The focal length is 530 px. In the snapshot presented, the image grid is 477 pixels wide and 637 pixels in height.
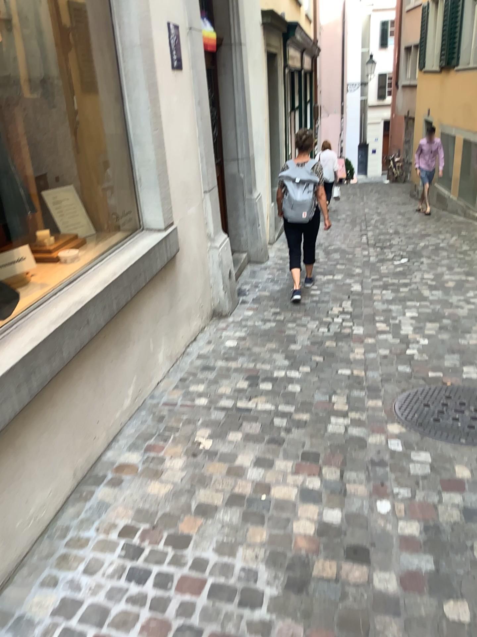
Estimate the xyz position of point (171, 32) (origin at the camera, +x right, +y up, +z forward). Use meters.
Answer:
(-0.43, 1.83, 3.47)

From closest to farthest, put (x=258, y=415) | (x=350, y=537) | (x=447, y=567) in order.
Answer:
(x=447, y=567) → (x=350, y=537) → (x=258, y=415)

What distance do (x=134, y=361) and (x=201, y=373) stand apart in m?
0.54

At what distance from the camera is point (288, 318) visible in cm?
434

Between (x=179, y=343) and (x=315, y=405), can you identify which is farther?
(x=179, y=343)

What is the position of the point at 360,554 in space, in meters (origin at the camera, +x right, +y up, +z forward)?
(0.45, -0.89, 1.94)

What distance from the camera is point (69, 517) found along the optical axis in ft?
6.88

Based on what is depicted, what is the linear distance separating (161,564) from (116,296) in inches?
50.9

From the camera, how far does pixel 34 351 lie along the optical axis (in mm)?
1954

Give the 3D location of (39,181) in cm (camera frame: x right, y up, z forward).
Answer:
(-129, 85, 344)

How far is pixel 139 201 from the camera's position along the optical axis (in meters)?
3.38

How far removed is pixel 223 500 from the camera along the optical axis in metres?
2.21

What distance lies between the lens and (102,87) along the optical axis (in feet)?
10.5

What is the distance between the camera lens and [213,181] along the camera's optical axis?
15.7 ft

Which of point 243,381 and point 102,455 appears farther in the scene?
point 243,381

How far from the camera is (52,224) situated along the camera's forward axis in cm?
330

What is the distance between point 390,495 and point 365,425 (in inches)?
22.1

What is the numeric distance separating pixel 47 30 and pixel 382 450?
2780 mm

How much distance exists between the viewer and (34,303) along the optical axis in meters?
2.18

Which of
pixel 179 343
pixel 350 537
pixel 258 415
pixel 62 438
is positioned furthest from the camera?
pixel 179 343

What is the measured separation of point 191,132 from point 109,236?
121 centimetres

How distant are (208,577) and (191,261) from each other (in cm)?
258

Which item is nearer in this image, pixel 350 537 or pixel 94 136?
pixel 350 537
